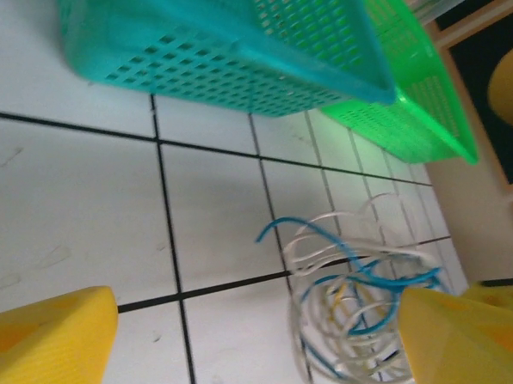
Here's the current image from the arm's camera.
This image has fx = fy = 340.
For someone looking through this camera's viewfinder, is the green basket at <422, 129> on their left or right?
right

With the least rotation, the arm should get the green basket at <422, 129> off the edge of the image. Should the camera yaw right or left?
left

